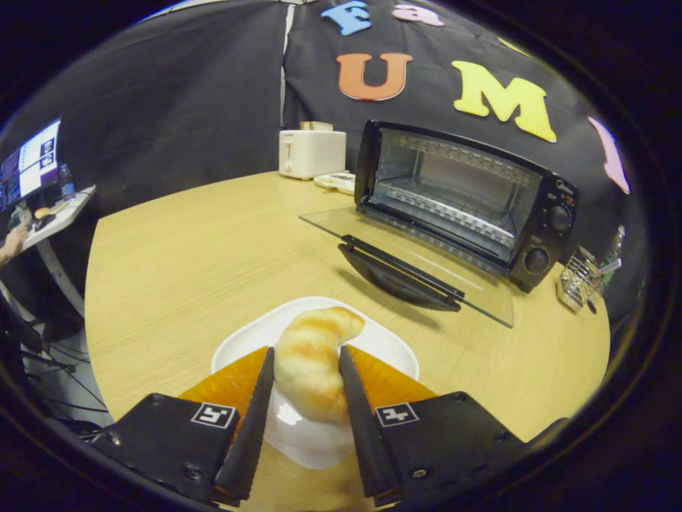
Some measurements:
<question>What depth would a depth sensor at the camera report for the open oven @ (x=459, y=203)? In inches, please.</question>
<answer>The camera is 18.9 inches from the open oven @ (x=459, y=203).</answer>
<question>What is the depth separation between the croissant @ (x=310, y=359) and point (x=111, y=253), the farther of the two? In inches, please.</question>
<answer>Looks like 3.9 inches.</answer>
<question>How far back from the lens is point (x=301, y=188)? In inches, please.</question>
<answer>It's 21.4 inches away.</answer>
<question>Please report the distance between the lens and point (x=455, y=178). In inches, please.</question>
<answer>Somewhere near 19.3 inches.</answer>
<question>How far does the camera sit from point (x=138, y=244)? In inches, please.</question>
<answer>Estimated at 9.8 inches.</answer>
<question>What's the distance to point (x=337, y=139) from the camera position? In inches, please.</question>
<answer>Estimated at 25.0 inches.</answer>
